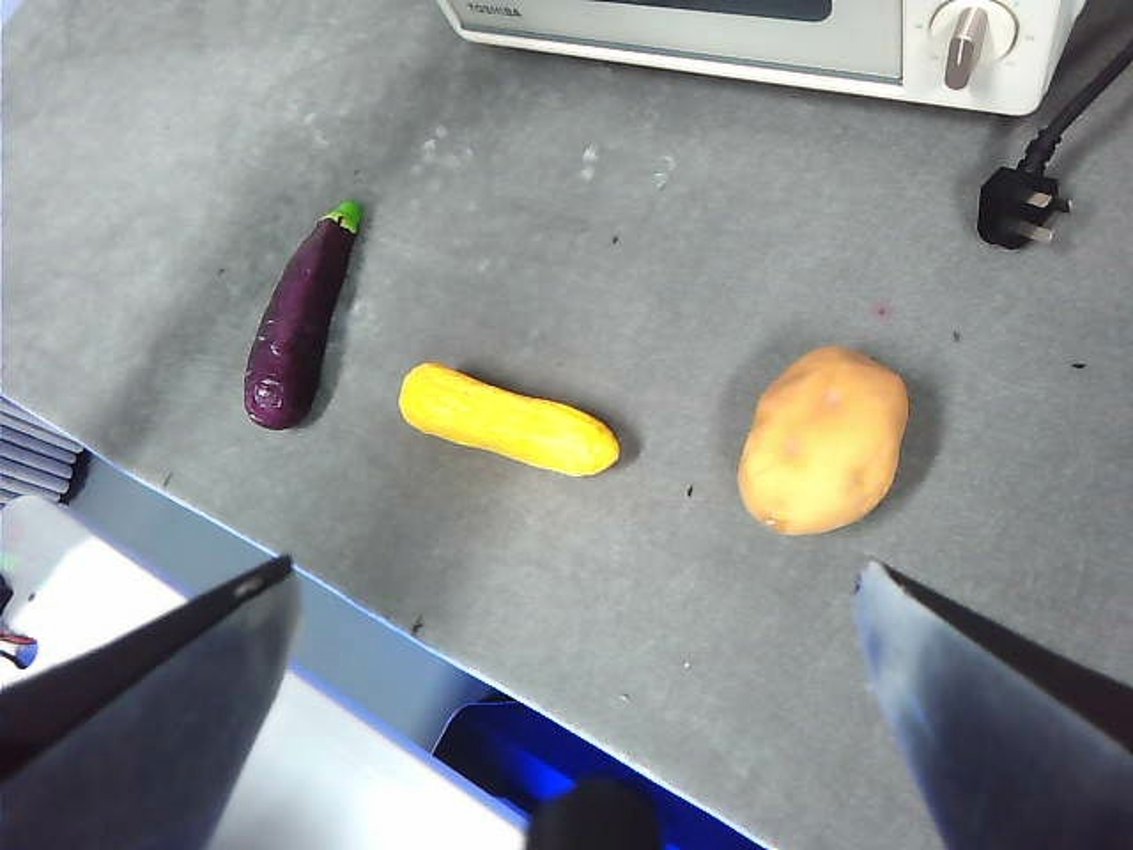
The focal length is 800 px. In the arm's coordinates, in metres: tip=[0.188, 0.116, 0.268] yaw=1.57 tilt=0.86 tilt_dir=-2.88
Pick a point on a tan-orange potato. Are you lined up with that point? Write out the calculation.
Tan-orange potato: pixel (824, 441)
Going straight down, the gripper lands at: (744, 722)
Error right in the image ≈ 0.049 m
Error up in the image ≈ 0.102 m
Image right, in the arm's axes = (cos(yaw), sin(yaw)) = (cos(1.57), sin(1.57)) = (0.001, 1.000)
Image up, in the arm's axes = (-sin(yaw), cos(yaw)) = (-1.000, 0.001)
Move = error right × image right + error up × image up = 0.049 × (0.001, 1.000) + 0.102 × (-1.000, 0.001) = (-0.102, 0.049) m
Goal = tip + move = (0.188, 0.116) + (-0.102, 0.049) = (0.086, 0.165) m
Distance to move = √((-0.102)² + 0.049²) = 0.113 m
Lined up (within 0.02 m)? 0.113 ≥ 0.02, so no
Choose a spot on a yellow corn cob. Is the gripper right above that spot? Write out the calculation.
Yellow corn cob: pixel (508, 420)
Going straight down, the gripper lands at: (744, 722)
Error right in the image ≈ -0.103 m
Error up in the image ≈ 0.145 m
Image right, in the arm's axes = (cos(yaw), sin(yaw)) = (cos(1.57), sin(1.57)) = (0.001, 1.000)
Image up, in the arm's axes = (-sin(yaw), cos(yaw)) = (-1.000, 0.001)
Move = error right × image right + error up × image up = -0.103 × (0.001, 1.000) + 0.145 × (-1.000, 0.001) = (-0.145, -0.103) m
Goal = tip + move = (0.188, 0.116) + (-0.145, -0.103) = (0.043, 0.013) m
Distance to move = √((-0.145)² + (-0.103)²) = 0.178 m
Lined up (within 0.02 m)? 0.178 ≥ 0.02, so no
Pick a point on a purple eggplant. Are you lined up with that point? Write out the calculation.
Purple eggplant: pixel (303, 319)
Going straight down, the gripper lands at: (744, 722)
Error right in the image ≈ -0.245 m
Error up in the image ≈ 0.236 m
Image right, in the arm's axes = (cos(yaw), sin(yaw)) = (cos(1.57), sin(1.57)) = (0.001, 1.000)
Image up, in the arm's axes = (-sin(yaw), cos(yaw)) = (-1.000, 0.001)
Move = error right × image right + error up × image up = -0.245 × (0.001, 1.000) + 0.236 × (-1.000, 0.001) = (-0.236, -0.245) m
Goal = tip + move = (0.188, 0.116) + (-0.236, -0.245) = (-0.048, -0.129) m
Distance to move = √((-0.236)² + (-0.245)²) = 0.340 m
Lined up (within 0.02 m)? 0.340 ≥ 0.02, so no
